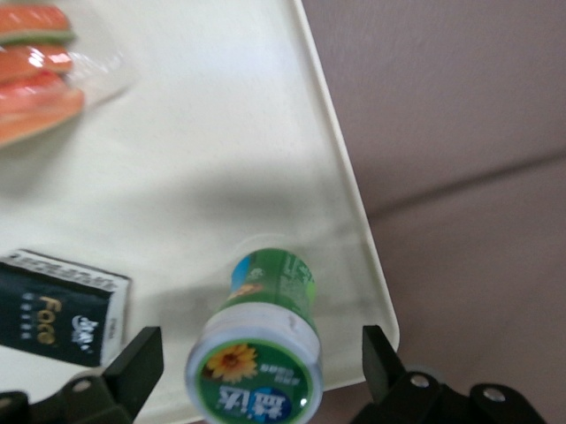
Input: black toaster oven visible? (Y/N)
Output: N
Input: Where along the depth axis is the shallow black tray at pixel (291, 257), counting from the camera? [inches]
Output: not found
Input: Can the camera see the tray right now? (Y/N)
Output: Y
